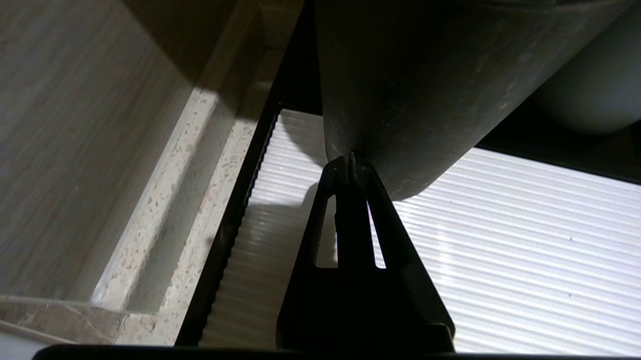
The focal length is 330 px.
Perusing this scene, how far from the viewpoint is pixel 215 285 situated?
0.148m

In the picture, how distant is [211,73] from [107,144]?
9.4 centimetres

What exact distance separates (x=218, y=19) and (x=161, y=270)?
0.177 meters

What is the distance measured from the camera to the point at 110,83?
14.8 centimetres

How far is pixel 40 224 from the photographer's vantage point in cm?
12.8

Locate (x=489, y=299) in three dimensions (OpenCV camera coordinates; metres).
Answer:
(0.077, 0.052, 0.148)

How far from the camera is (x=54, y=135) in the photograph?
0.125 metres

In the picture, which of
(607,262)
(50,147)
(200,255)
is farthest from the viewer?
(200,255)

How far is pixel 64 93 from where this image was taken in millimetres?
126

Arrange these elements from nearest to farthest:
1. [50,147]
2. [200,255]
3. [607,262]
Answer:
[50,147] < [607,262] < [200,255]

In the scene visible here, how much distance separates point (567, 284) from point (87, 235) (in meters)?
0.229

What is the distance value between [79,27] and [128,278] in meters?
0.121

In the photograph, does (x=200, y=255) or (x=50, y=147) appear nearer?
(x=50, y=147)

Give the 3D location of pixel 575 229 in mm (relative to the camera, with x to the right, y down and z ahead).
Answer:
(129, 23, 164)

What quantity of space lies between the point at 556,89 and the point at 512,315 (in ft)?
0.407

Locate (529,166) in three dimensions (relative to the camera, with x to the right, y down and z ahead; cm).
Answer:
(11.4, -1.0, 17.7)

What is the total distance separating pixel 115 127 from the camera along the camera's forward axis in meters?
0.158

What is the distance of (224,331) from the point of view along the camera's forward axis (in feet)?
0.460

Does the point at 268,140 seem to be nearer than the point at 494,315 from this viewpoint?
No

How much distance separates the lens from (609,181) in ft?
0.576

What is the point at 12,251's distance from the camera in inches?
4.68

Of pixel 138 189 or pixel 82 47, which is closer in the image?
pixel 82 47
